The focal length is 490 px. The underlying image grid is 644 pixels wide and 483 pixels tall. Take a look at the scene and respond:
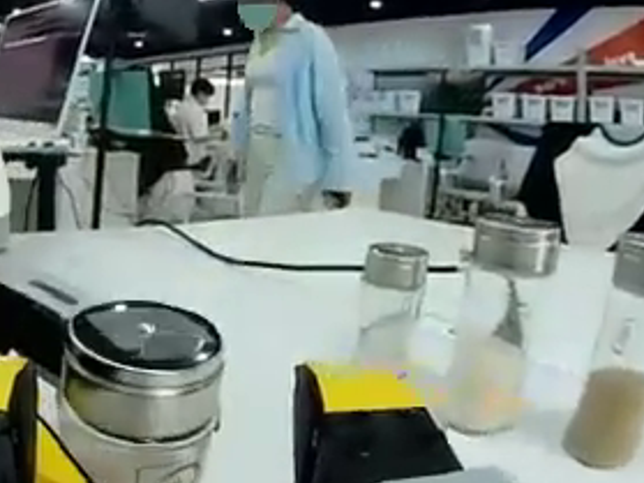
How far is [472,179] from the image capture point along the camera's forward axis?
434.0 cm

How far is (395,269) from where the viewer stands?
31.4cm

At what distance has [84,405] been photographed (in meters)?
0.11

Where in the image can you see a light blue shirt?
(294, 105)

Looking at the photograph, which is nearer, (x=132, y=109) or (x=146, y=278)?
(x=146, y=278)

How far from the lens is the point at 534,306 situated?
250mm

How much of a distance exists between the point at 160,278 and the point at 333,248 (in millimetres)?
300

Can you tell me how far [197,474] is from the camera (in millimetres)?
129

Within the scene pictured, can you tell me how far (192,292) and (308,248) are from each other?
0.888 ft

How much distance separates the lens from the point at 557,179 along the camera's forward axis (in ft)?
3.43

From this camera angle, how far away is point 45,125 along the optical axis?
605mm

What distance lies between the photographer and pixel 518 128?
15.465 feet

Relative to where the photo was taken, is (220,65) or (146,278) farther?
(220,65)

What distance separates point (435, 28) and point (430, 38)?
127 mm

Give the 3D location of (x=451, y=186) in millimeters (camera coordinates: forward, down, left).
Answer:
(4438, -461, -1222)

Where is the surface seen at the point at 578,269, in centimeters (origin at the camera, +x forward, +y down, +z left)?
(69.9, 6.2, -41.3)

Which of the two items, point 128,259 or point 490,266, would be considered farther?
point 128,259

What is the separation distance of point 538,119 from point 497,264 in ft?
16.23
